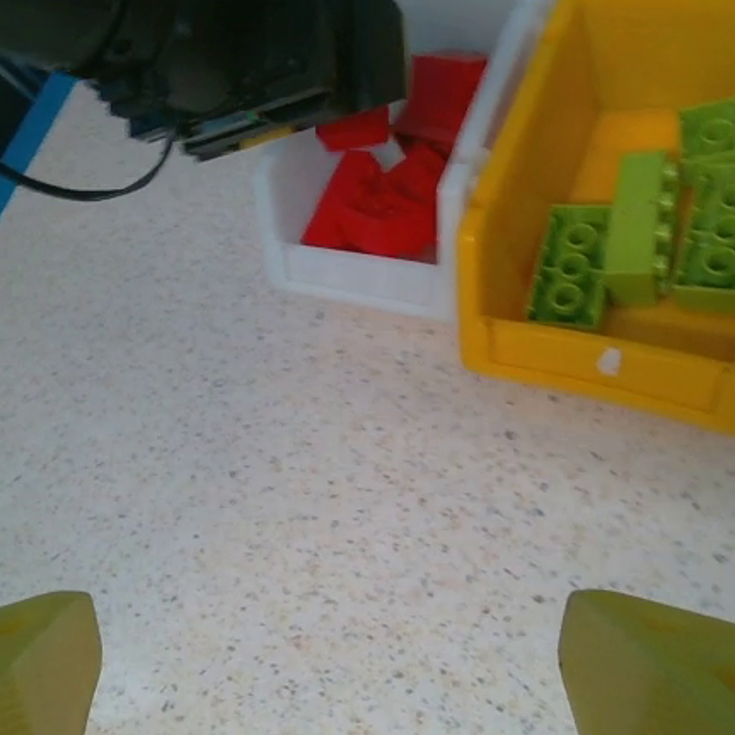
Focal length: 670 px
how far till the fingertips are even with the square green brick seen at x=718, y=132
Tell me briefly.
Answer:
10 in or so.
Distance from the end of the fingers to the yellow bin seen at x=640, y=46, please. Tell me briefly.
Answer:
Close to 13 in.
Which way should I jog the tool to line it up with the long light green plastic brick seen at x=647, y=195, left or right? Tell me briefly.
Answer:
Right, that's it.
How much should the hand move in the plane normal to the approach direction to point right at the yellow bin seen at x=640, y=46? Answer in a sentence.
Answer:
Go 6 in to the right and 3 in up.
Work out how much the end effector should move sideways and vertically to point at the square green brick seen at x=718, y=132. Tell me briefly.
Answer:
7 in to the right and 2 in up.
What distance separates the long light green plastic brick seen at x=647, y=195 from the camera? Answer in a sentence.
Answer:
It's 11 in away.
